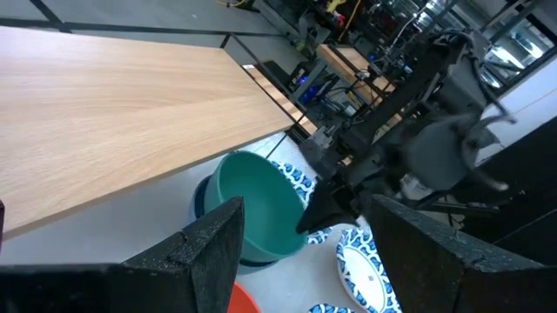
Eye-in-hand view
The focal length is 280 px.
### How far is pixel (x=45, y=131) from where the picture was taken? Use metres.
Around 0.219 metres.

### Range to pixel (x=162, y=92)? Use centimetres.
Close to 33.6 centimetres.

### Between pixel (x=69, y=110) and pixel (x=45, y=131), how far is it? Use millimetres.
It's about 32 millimetres.

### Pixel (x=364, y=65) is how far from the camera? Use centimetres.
253.8 centimetres.

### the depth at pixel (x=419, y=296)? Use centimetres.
About 7.4 centimetres from the camera.

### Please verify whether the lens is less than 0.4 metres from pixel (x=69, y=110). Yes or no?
Yes

